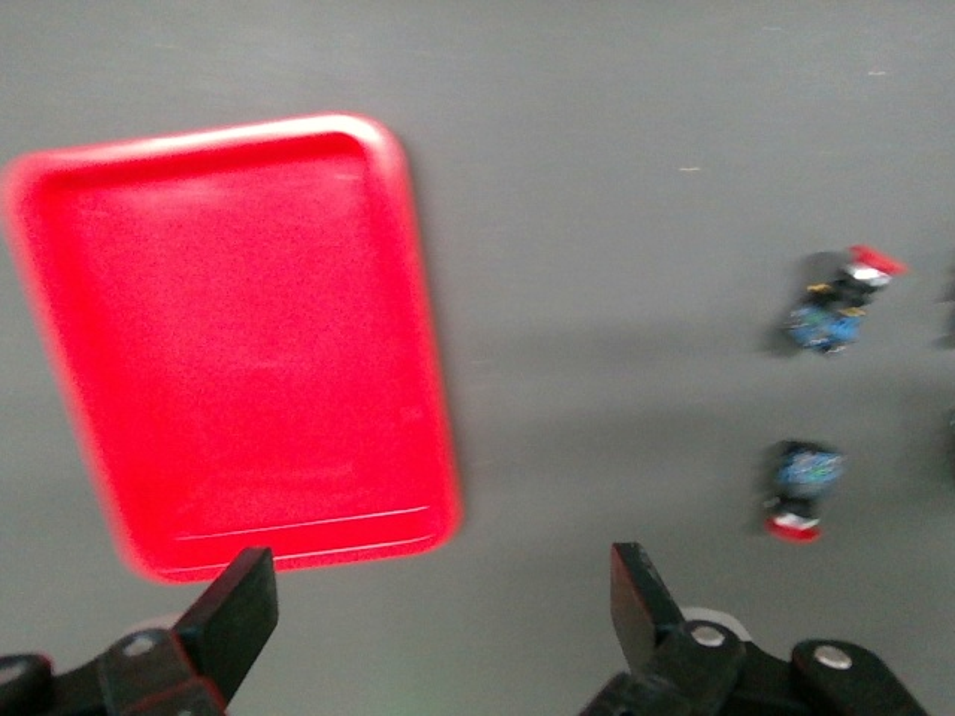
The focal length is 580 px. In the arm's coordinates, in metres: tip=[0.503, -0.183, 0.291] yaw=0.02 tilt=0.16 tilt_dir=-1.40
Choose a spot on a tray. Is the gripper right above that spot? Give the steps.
Tray: pixel (426, 373)
Where the gripper would land: (459, 351)
Error right in the image: about -0.024 m
Error up in the image: about -0.011 m
Image right, in the arm's axes = (cos(yaw), sin(yaw)) = (cos(0.02), sin(0.02)) = (1.000, 0.020)
Image up, in the arm's axes = (-sin(yaw), cos(yaw)) = (-0.020, 1.000)
Move = error right * image right + error up * image up = -0.024 * (1.000, 0.020) + (-0.011) * (-0.020, 1.000) = (-0.024, -0.011) m
Goal = tip + move = (0.503, -0.183) + (-0.024, -0.011) = (0.479, -0.194) m
Distance to move = sqrt((-0.024)^2 + (-0.011)^2) = 0.026 m
Lined up (within 0.02 m)? 0.026 >= 0.02, so no
